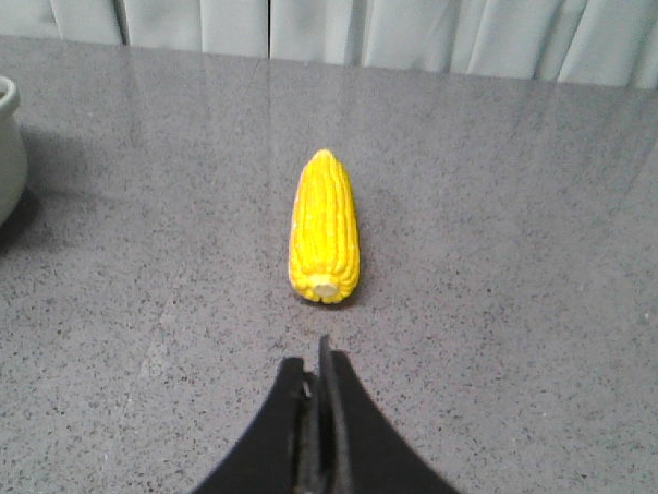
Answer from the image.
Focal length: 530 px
**Question:** How far are the fingers' ends from the bright yellow corn?
(A) 21.8 inches (B) 14.7 inches (C) 10.0 inches (D) 32.2 inches
**Answer:** C

